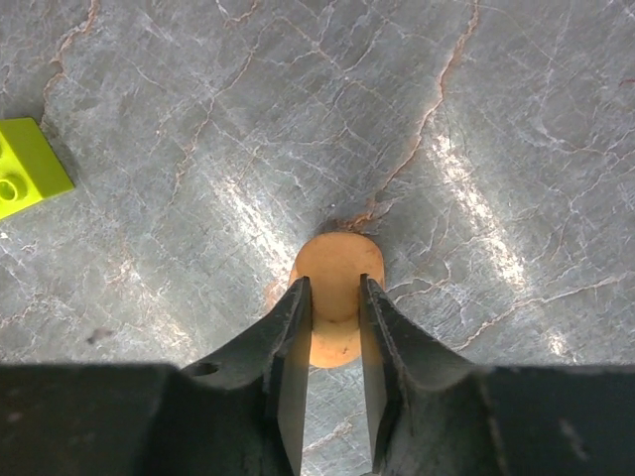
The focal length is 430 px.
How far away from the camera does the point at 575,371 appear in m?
0.033

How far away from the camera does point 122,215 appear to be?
187 millimetres

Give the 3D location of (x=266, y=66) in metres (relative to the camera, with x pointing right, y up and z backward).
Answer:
(-0.019, 0.063, -0.158)

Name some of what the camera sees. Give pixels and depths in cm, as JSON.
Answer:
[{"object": "orange teardrop sponge", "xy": [338, 256], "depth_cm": 15.4}]

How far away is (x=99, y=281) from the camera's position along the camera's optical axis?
200 mm

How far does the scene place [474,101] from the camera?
15.1 centimetres

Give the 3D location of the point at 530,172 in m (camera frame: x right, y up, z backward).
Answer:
(0.080, 0.025, -0.156)

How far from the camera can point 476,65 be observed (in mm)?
147

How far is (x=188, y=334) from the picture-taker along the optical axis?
0.665 feet

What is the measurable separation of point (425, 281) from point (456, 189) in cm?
4.0

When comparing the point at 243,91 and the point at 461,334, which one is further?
the point at 461,334

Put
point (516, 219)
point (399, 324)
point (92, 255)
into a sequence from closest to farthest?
point (399, 324) < point (516, 219) < point (92, 255)

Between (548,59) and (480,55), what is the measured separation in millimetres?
23

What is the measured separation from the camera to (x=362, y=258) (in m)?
0.155

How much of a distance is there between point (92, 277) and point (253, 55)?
0.404 feet

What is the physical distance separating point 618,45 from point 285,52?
0.114m

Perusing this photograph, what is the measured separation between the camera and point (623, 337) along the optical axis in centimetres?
17.2

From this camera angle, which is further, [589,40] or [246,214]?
[246,214]
